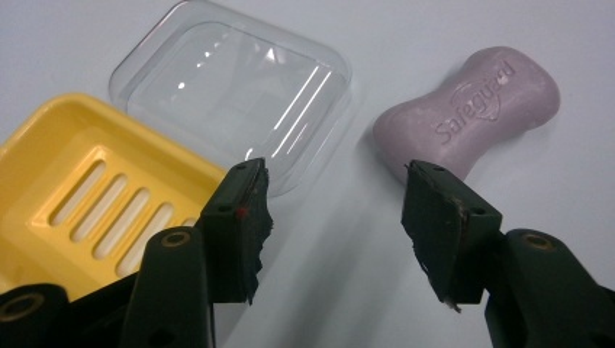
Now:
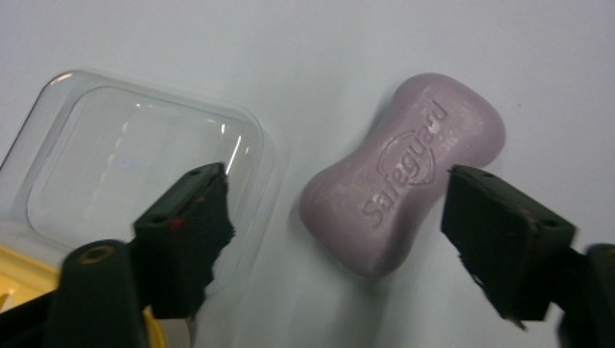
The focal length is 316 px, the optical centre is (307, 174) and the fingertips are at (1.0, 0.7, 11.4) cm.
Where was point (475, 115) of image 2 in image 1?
[538, 76]
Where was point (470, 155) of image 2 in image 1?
[530, 107]
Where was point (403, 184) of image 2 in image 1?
[471, 117]
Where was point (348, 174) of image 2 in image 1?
[425, 102]
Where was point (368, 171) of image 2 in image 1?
[442, 102]
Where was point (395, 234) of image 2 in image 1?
[459, 152]
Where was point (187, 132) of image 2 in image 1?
[281, 63]
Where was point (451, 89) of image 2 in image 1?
[521, 56]
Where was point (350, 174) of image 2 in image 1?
[427, 102]
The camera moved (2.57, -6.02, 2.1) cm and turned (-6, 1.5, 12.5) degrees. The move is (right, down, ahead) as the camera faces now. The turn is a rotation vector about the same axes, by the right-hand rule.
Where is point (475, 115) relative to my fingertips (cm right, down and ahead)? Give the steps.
In image 1: (538, 76)
Lens distortion: small
With the camera's turn undone = (538, 76) rotated by (6, -1.5, -12.5) degrees = (505, -8)
Parallax in y = -8 − 115 = -123 px
Pixels from centre = -8 − 174 = -182 px
Depth = (focal length × move down − pixels from centre × move ahead) ÷ parallax = (316 × (-6.02) − (-182) × 2.1) ÷ (-123) = (-1902.32 − (-382.2)) ÷ (-123) = -1520.12 ÷ (-123) = 12.4 cm
Right of the camera = (x − centre x) × depth ÷ focal length = (475 − 307) × 12.4 ÷ 316 = 6.6 cm
Down from the camera = (y − centre y) × depth ÷ focal length = (115 − 174) × 12.4 ÷ 316 = -2.3 cm
Offset = (right, down, depth) − fingertips = (6.6, -2.3, 12.4) − (1.0, 0.7, 11.4) = (5.6, -3.0, 1.0) cm
Between the fingers? no
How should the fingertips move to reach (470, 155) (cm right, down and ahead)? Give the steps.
In image 1: (530, 107)
Lens distortion: small
With the camera's turn undone = (530, 107) rotated by (6, -1.5, -12.5) degrees = (502, 26)
Parallax in y = 26 − 155 = -129 px
Pixels from centre = 26 − 174 = -148 px
Depth = (focal length × move down − pixels from centre × move ahead) ÷ parallax = (316 × (-6.02) − (-148) × 2.1) ÷ (-129) = (-1902.32 − (-310.8)) ÷ (-129) = -1591.52 ÷ (-129) = 12.3 cm
Right of the camera = (x − centre x) × depth ÷ focal length = (470 − 307) × 12.3 ÷ 316 = 6.3 cm
Down from the camera = (y − centre y) × depth ÷ focal length = (155 − 174) × 12.3 ÷ 316 = -0.7 cm
Offset = (right, down, depth) − fingertips = (6.3, -0.7, 12.3) − (1.0, 0.7, 11.4) = (5.3, -1.4, 0.9) cm
Between the fingers? no
